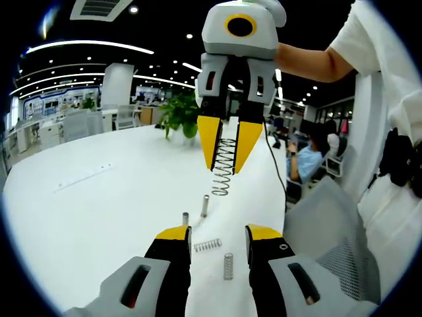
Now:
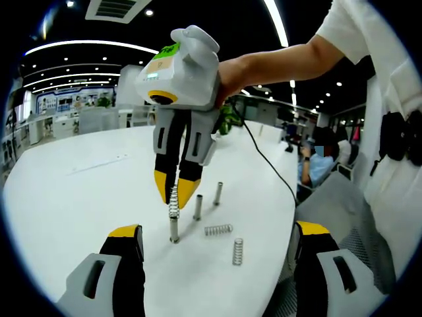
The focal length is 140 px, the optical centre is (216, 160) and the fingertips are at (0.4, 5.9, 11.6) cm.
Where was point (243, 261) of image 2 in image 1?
[234, 276]
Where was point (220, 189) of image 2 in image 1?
[207, 201]
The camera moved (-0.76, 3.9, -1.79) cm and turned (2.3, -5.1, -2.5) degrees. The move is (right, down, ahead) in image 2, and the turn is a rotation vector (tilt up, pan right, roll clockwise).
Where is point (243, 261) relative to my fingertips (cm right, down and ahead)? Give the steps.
In image 1: (234, 276)
Lens distortion: too large to triangulate
Depth by eye ≈ 18.9 cm
Right of the camera ≈ 4.6 cm
Down from the camera ≈ 16.9 cm
From the fingertips = (right, down, depth) - fingertips = (4.6, 16.9, 18.9) - (0.4, 5.9, 11.6) = (4.2, 11.0, 7.3) cm
Is that point where the fingertips would close? no
